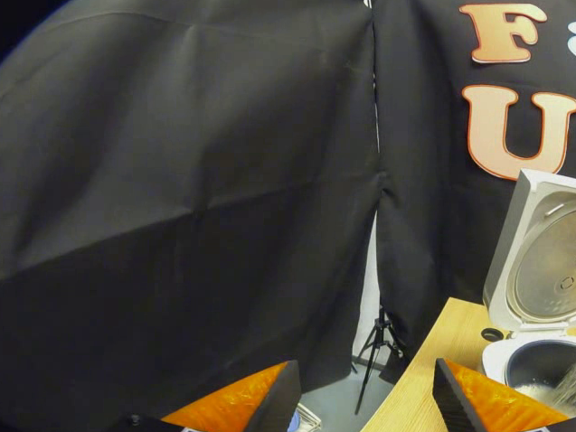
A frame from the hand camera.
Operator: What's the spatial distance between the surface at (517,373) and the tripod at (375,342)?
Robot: 105.1 cm
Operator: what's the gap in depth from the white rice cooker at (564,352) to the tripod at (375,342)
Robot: 98.4 cm
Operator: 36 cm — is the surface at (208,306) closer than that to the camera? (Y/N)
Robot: N
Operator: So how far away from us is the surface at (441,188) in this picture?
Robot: 89.3 cm
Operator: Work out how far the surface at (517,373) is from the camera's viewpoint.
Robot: 26.6 cm
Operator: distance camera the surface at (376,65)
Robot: 88.2 cm
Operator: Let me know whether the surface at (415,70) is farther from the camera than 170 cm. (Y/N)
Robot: N
